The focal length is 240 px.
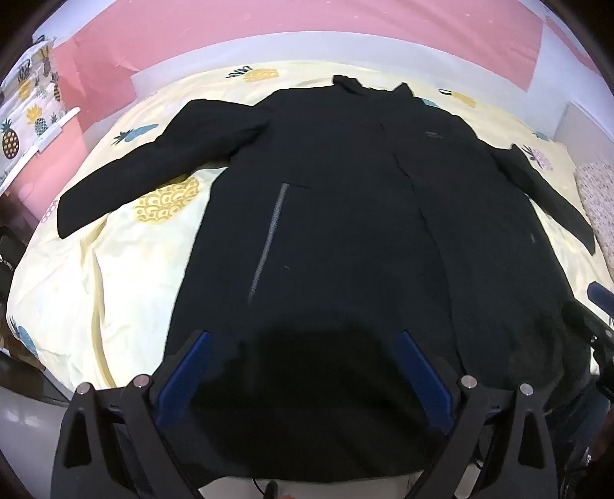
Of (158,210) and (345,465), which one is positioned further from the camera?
(158,210)

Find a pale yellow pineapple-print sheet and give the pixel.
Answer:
[96,276]

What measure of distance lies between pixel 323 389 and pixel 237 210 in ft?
0.604

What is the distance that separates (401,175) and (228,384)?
29.9 centimetres

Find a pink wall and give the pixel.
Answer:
(268, 16)

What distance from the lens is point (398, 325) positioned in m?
0.171

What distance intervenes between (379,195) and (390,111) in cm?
28.3

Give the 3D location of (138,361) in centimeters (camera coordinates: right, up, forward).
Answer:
(-16.1, -9.5, 17.3)

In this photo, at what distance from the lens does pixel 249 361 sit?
0.524 feet

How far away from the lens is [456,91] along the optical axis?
0.578m

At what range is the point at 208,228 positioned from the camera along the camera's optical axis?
0.724 ft

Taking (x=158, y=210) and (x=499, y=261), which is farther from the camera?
(x=158, y=210)

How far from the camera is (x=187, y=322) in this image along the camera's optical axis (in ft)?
0.558

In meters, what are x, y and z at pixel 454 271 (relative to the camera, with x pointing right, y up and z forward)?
(0.145, -0.007, 0.194)

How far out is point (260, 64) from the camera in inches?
23.66

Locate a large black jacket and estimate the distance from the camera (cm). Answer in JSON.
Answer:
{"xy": [338, 200], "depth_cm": 24.3}

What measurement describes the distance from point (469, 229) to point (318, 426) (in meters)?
0.249

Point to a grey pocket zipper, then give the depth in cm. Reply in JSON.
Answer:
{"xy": [269, 239], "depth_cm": 21.4}

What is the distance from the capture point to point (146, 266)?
9.03 inches

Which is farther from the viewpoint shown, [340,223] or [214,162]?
[214,162]

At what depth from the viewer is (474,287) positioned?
18.5cm
